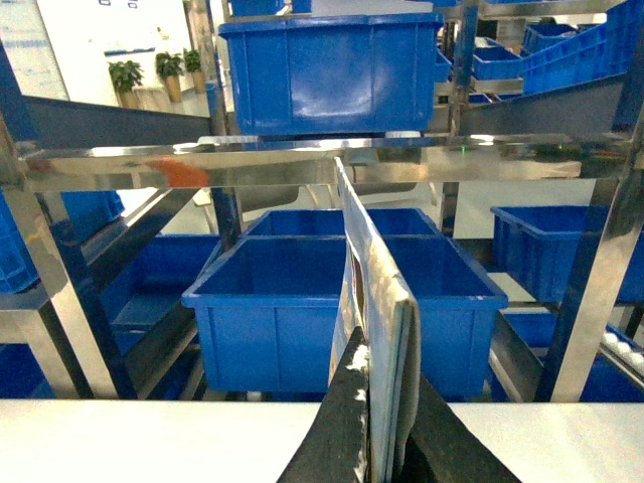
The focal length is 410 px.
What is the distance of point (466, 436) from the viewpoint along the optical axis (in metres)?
0.07

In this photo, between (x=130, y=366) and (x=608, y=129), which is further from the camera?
(x=130, y=366)

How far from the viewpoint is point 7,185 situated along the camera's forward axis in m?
0.43

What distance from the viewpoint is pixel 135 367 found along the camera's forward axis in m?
0.69

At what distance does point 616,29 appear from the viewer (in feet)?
2.00

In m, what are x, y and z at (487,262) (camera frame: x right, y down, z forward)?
(0.474, 0.035, 1.233)

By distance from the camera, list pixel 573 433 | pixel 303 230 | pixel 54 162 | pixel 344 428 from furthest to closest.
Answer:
pixel 303 230, pixel 573 433, pixel 54 162, pixel 344 428

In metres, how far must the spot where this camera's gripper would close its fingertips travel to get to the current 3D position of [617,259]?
0.45

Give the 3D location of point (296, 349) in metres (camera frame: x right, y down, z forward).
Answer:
(-0.053, 0.150, 0.613)

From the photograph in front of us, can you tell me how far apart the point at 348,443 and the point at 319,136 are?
0.68 metres

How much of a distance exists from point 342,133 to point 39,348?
54.9cm

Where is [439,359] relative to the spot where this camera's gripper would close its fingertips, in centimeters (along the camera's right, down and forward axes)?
(15.1, 14.0, 50.3)

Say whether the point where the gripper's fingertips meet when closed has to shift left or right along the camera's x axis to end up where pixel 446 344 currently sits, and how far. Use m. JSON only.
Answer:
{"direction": "right", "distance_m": 0.159}

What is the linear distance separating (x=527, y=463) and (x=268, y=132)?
0.60 m

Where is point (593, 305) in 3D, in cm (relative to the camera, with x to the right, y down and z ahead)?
(30.0, 6.3, 46.3)

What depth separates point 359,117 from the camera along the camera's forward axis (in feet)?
2.19

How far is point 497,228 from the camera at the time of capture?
116.1cm

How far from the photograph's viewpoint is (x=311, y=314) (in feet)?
1.94

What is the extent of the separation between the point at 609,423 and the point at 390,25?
2.038 feet

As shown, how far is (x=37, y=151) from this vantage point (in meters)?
0.44

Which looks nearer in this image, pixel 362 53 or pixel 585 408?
pixel 585 408

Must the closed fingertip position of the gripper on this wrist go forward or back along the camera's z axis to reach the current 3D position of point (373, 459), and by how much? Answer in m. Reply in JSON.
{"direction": "back", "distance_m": 0.028}

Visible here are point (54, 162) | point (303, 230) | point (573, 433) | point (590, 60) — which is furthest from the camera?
point (303, 230)

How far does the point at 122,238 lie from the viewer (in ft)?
2.36

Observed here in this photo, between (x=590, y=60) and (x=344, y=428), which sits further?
(x=590, y=60)

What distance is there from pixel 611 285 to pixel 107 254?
0.72m

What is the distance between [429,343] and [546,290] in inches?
19.85
